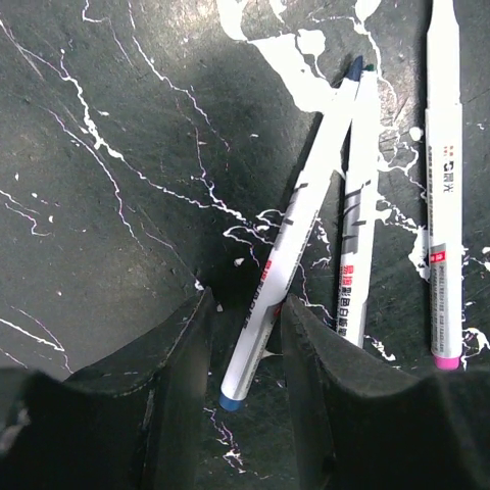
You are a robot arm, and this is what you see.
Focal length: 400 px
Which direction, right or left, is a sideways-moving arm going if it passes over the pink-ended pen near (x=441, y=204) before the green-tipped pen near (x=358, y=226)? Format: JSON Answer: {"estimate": "left"}
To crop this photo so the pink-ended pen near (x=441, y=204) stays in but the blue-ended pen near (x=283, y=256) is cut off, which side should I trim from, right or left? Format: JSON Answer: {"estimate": "left"}
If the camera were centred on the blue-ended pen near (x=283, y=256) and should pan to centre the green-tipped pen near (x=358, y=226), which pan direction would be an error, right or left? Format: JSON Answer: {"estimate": "left"}
